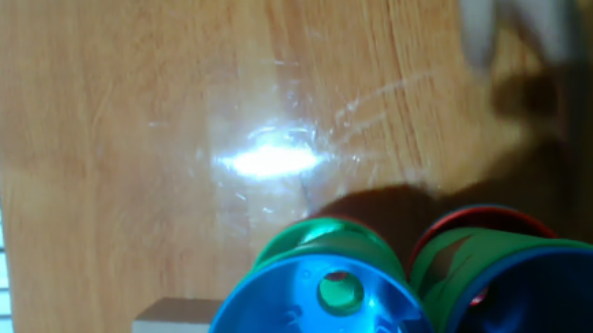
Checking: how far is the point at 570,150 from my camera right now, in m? approximately 0.384 m
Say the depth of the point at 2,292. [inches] approximately 17.0 in
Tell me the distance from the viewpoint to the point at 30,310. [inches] approximately 16.8 in
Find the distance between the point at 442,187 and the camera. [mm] approximately 393 mm
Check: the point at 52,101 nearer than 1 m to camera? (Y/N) Y
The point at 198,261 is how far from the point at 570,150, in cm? approximately 25.1 cm
